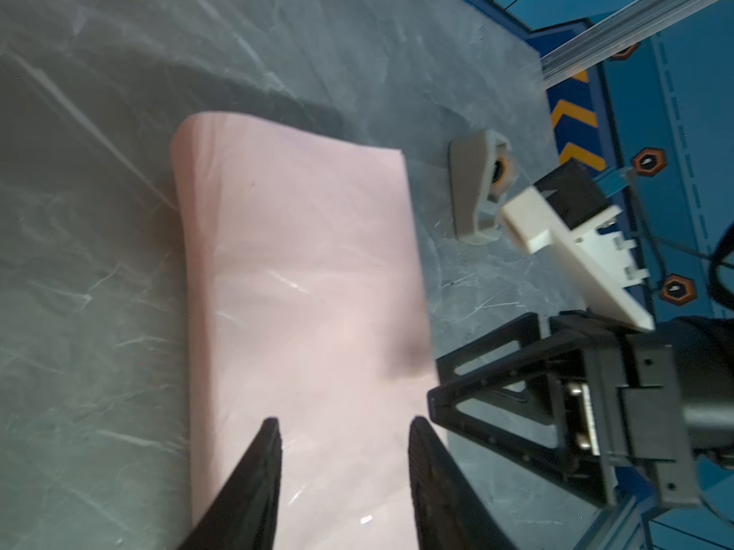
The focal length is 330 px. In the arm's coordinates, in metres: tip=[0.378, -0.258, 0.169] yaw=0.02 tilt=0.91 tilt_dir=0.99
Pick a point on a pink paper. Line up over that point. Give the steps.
Pink paper: pixel (310, 340)
Going straight down, the gripper lands at: (250, 403)
Offset right in the picture ~ 0.028 m
Offset up in the picture ~ 0.024 m
Picture right, in the arm's axes = (cos(yaw), sin(yaw)) = (cos(0.02), sin(0.02)) = (1.000, 0.020)
Picture up, in the arm's axes = (-sin(yaw), cos(yaw)) = (-0.020, 1.000)
Move = offset right * picture right + offset up * picture up = 0.028 * (1.000, 0.020) + 0.024 * (-0.020, 1.000) = (0.028, 0.025) m
Goal = tip + move = (0.378, -0.258) + (0.028, 0.025) = (0.406, -0.233) m
Length of the move = sqrt(0.028**2 + 0.025**2) = 0.038 m
Lined up to begin with (within 0.02 m)? 0.038 >= 0.02, so no
